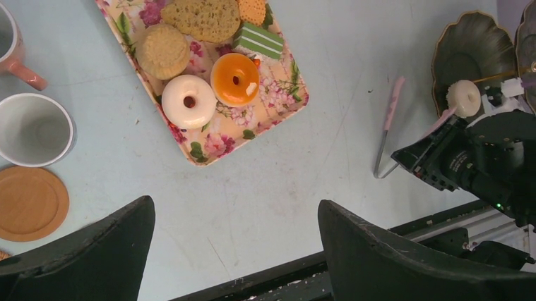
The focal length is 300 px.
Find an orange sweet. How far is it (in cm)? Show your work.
Position in the image: (235, 74)
Edges: (235, 53), (235, 106)
Span in pixels = 106 - 53 = 53 px
Real span ~ 6.9 cm
Distance from the camera = focal length * real span / span in pixels = 300 * 6.9 / 53 = 39.1 cm
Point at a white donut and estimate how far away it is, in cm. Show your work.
Position in the image: (187, 91)
Edges: (169, 82), (208, 121)
Span in pixels = sqrt((208 - 169)**2 + (121 - 82)**2) = 55 px
Real span ~ 6.8 cm
Distance from the camera = focal length * real span / span in pixels = 300 * 6.8 / 55 = 37.1 cm
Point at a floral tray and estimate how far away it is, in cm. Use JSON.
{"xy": [237, 123], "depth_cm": 43.8}
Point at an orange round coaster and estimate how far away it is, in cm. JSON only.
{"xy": [23, 202], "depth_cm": 34.7}
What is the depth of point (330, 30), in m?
0.491
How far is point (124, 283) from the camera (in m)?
0.112
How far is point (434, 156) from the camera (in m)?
0.430
